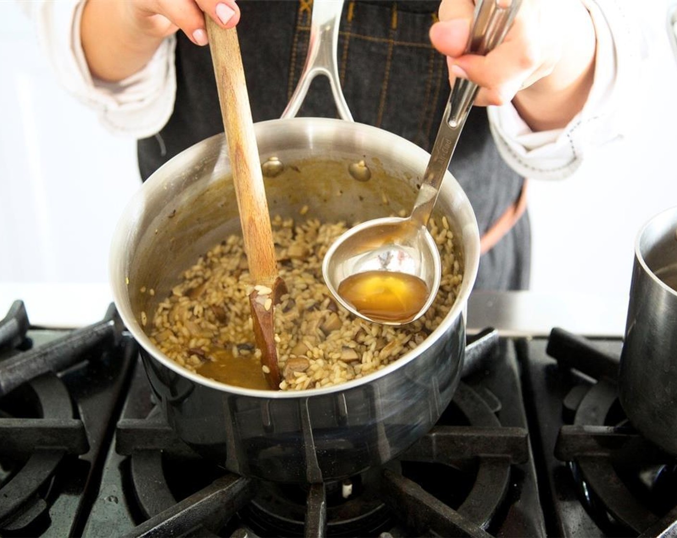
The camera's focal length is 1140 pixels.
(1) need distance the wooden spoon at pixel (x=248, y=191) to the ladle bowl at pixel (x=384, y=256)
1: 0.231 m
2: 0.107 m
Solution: 2: 0.107 m
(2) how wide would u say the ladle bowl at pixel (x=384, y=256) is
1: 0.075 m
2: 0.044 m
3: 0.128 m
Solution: 1: 0.075 m
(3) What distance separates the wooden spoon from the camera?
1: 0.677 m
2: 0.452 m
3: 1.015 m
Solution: 1: 0.677 m
